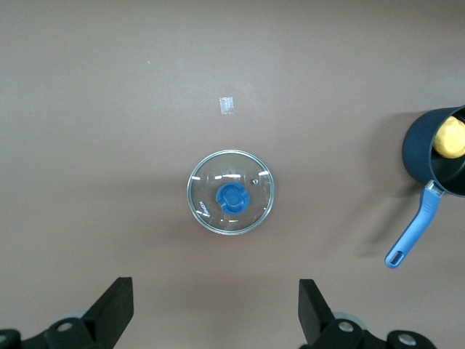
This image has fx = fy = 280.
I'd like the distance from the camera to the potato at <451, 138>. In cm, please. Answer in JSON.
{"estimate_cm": 52.5}

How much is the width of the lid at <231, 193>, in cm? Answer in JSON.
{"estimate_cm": 17.1}

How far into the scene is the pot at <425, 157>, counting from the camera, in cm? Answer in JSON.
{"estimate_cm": 50.2}

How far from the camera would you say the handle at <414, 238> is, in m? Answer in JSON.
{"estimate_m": 0.506}

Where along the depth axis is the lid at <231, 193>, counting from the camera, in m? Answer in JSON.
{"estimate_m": 0.509}

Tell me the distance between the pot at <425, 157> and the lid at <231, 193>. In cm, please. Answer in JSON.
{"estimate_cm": 35.5}

